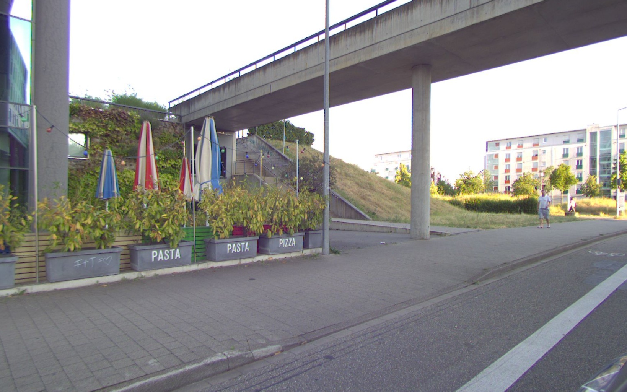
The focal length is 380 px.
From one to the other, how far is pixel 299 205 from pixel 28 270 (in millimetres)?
5005

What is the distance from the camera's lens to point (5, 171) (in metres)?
11.5

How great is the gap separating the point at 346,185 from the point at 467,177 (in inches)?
2203

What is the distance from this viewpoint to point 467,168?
73.7 m

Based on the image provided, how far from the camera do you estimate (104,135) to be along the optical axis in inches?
717

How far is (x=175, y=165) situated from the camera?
2082 cm

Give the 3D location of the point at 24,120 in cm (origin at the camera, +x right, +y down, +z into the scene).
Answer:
(-418, -105, 525)

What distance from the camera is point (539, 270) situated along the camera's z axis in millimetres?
7911

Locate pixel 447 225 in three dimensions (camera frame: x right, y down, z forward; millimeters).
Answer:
(5735, 1231, 16714)

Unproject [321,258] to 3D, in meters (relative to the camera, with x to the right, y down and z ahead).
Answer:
(0.18, 1.31, 8.32)

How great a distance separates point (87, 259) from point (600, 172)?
295ft

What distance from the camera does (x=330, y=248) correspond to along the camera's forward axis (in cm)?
899

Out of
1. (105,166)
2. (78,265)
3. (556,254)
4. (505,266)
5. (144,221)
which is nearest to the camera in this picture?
(78,265)

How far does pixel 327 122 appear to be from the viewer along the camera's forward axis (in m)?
9.00

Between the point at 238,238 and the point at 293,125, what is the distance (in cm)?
2339

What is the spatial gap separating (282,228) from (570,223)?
18.2 meters

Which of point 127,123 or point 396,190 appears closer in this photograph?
point 127,123

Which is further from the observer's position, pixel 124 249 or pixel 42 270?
pixel 124 249

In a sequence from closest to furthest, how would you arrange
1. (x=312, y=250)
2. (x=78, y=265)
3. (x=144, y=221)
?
1. (x=78, y=265)
2. (x=144, y=221)
3. (x=312, y=250)

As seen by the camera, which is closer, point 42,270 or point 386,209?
point 42,270

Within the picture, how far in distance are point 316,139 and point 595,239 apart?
21624 mm

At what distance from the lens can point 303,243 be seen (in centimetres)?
910

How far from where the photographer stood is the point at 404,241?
37.9 ft
